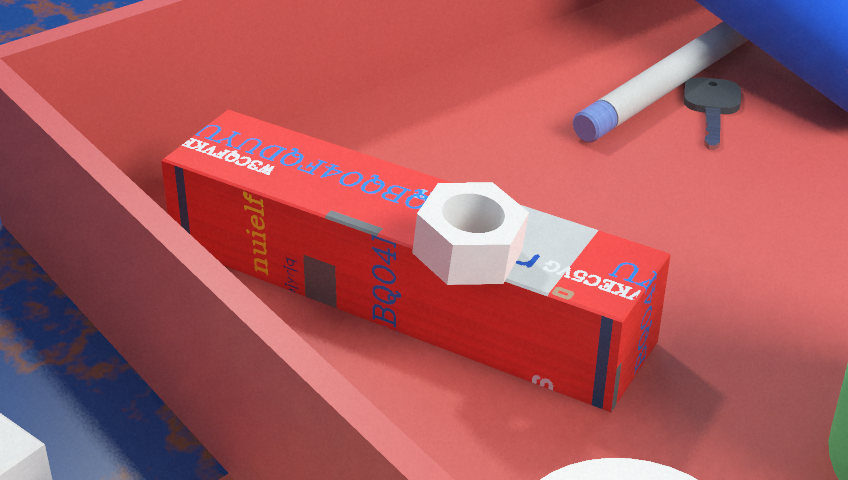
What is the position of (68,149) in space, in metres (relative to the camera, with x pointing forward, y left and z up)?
(0.456, 0.116, 0.030)

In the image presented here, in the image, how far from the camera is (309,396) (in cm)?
37.0

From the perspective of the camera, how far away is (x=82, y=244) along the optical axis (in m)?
0.478

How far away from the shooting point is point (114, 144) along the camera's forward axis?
55.5 centimetres

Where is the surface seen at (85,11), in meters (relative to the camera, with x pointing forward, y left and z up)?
(0.695, 0.168, 0.113)

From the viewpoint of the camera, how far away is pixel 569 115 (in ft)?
2.013

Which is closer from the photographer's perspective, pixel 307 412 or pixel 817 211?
pixel 307 412

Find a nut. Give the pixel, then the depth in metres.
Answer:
[467,249], 0.441 metres

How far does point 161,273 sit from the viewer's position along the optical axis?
1.398ft

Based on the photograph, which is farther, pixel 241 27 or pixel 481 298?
pixel 241 27

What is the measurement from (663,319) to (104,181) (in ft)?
0.663

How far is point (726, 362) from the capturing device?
0.484 meters

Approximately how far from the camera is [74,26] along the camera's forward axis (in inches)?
20.61

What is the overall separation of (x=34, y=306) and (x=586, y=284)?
0.667 feet

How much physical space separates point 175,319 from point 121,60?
0.482ft

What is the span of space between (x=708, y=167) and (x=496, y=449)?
19.0 centimetres

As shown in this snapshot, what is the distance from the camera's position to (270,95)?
0.593 metres

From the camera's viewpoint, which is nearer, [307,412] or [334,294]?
[307,412]

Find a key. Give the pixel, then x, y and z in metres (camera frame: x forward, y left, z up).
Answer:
(712, 103), at (0.616, -0.127, 0.060)
